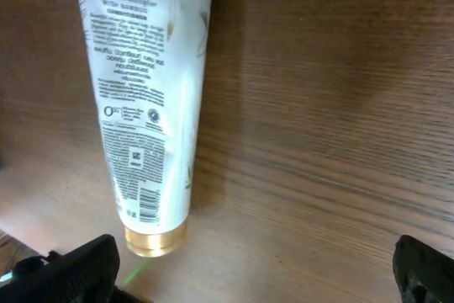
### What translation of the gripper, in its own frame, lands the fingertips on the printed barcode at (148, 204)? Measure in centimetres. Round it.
7 left, 3 down, 7 forward

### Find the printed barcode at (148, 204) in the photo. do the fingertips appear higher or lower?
lower

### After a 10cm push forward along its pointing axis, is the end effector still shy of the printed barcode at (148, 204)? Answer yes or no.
no

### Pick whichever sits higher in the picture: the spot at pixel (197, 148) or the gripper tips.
the spot at pixel (197, 148)

